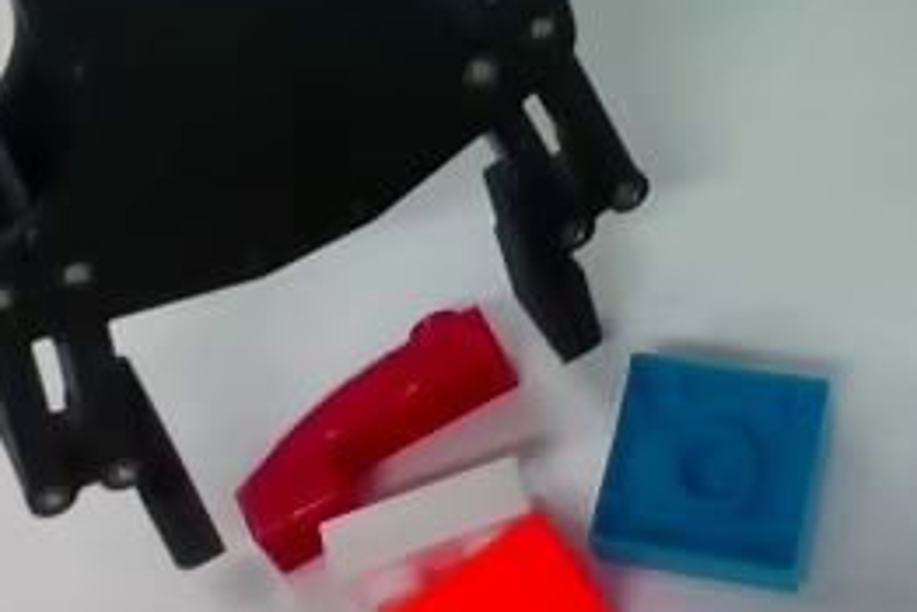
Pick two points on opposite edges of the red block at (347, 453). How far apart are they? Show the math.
Physical size: about 4.7 cm
Edge pixels: (252, 536), (490, 330)
Size in pixels = sqrt((490 - 252)^2 + (536 - 330)^2) = 315 px
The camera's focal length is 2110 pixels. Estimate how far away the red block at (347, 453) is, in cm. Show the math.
Distance = focal length * physical size / size in pixels = 2110 * 4.7 / 315 = 31.5 cm
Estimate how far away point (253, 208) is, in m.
0.26
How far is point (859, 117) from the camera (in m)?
0.36
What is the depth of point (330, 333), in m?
0.35
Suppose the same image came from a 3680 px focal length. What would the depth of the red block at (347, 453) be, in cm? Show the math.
Distance = focal length * physical size / size in pixels = 3680 * 4.7 / 315 = 54.9 cm
